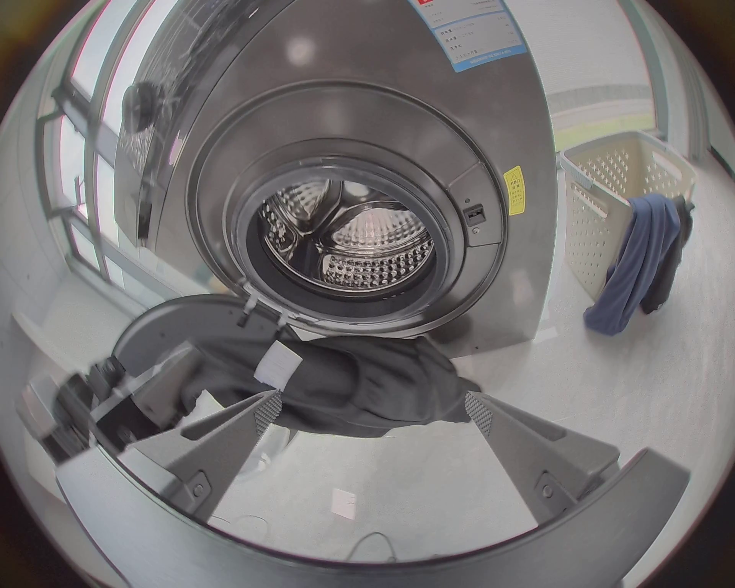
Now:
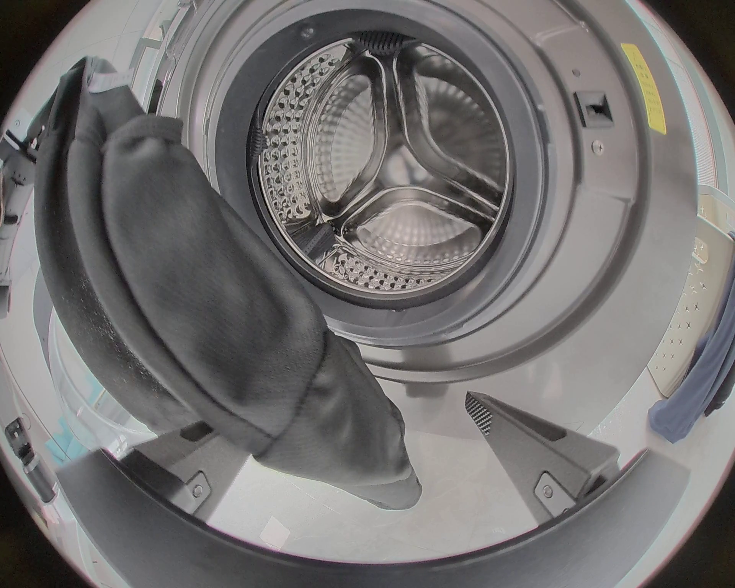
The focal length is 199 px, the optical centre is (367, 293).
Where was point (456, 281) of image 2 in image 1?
[418, 276]
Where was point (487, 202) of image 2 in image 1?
hidden
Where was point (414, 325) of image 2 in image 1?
[403, 309]
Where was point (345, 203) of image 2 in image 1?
[317, 220]
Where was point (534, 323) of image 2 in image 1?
[461, 295]
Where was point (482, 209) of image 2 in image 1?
hidden
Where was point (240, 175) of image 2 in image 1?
[260, 254]
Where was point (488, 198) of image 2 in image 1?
hidden
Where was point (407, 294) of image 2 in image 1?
[391, 286]
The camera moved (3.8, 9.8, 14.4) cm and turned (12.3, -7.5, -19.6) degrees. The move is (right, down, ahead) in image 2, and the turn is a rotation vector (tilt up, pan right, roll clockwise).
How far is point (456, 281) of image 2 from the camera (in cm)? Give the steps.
In image 1: (418, 276)
Lens distortion: small
Without the rotation = (418, 276) rotated by (-12.3, 7.5, 19.6) degrees = (443, 342)
Shift in y = 342 − 281 = 61 px
Pixels from centre = 342 − 293 = 49 px
Depth = (focal length × move down − pixels from centre × move ahead) / shift = (199 × 9.8 − 49 × 14.4) / 61 = (1950.2 − 705.6) / 61 = 1244.6 / 61 = 20.4 cm
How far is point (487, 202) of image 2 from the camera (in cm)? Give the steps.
In image 1: hidden, so can't triangulate
Estimated depth ≈ 32.6 cm
